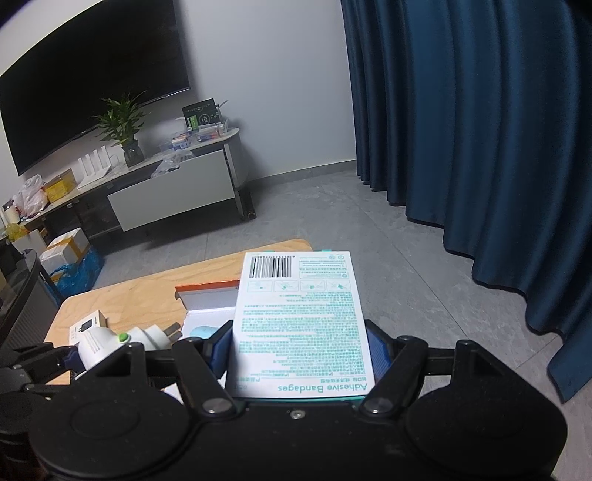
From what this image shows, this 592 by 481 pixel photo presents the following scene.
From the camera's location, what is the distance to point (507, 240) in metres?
0.69

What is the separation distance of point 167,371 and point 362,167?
1621mm

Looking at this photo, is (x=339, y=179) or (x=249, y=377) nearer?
(x=249, y=377)

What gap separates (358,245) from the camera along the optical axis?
3.693 feet

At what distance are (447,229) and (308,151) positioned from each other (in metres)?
1.02

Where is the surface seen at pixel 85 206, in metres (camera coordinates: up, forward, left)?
(0.301, 1.171, 1.187)

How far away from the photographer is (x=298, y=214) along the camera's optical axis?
140.0cm

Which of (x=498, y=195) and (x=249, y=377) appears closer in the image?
(x=249, y=377)

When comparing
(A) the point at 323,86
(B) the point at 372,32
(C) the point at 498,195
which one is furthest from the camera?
(A) the point at 323,86

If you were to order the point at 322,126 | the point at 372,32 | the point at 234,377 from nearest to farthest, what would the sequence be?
the point at 234,377 < the point at 372,32 < the point at 322,126

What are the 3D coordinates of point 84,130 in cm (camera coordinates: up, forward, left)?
(76.8, 111.5, 126.6)

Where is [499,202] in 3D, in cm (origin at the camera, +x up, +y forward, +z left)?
(17.6, 66.1, -60.7)

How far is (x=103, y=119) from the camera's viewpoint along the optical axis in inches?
39.34

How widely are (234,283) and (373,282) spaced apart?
671mm

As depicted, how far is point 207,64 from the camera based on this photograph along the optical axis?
1.18 meters

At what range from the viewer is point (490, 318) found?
71.2 cm

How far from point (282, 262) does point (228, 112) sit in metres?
1.55

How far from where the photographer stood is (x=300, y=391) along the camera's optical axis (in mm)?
105

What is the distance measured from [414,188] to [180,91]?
129.8 centimetres

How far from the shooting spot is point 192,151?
3.725 ft

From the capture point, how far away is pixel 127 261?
1.30 meters
